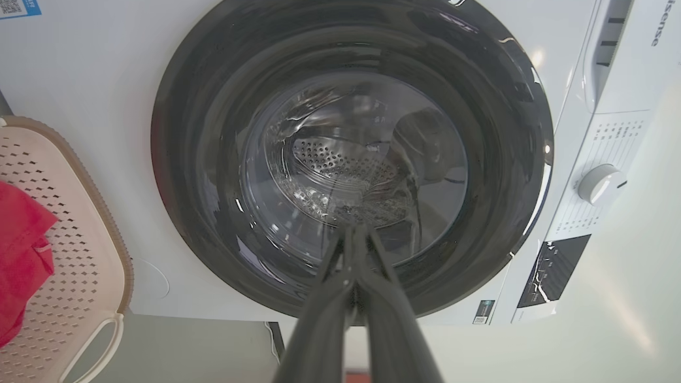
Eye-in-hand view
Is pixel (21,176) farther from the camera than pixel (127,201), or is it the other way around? Pixel (127,201).
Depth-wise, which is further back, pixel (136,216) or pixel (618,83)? Pixel (136,216).
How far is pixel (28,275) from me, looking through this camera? About 44.4 cm.
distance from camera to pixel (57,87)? About 44.4 cm.
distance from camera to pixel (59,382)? About 39.4 cm.
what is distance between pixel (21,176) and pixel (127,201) About 13.1 cm.
